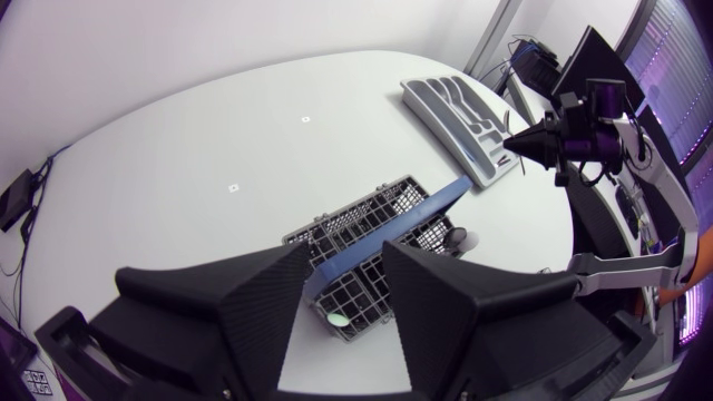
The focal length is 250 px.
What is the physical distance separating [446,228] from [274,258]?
0.33m

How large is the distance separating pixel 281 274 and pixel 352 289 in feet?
0.74

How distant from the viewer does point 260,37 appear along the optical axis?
598 millimetres

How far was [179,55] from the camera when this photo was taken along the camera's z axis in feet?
1.61

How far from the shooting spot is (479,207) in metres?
0.53

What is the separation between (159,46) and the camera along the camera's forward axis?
43.3 cm

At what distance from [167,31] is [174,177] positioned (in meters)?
0.37

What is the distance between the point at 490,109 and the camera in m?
0.70

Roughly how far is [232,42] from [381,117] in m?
0.46

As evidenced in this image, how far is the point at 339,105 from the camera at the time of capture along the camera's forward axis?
62.3 cm

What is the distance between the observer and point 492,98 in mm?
847

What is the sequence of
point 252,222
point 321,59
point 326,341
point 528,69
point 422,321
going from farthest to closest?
point 528,69, point 321,59, point 252,222, point 326,341, point 422,321

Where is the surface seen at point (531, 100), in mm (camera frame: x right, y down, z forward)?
(944, -412, 981)

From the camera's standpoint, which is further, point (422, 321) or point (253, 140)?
point (253, 140)

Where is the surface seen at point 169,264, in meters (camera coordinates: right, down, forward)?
(-0.301, 0.142, 0.339)

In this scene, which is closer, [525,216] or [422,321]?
[422,321]

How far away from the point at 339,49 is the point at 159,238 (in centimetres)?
76.6

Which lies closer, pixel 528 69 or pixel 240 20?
pixel 240 20

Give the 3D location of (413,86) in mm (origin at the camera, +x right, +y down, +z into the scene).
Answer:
(195, -275, 674)

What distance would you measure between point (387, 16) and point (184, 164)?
2.595 feet

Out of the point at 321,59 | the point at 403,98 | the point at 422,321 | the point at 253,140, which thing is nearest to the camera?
the point at 422,321

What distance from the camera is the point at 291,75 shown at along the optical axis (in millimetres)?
662

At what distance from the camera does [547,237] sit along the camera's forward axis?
20.56 inches
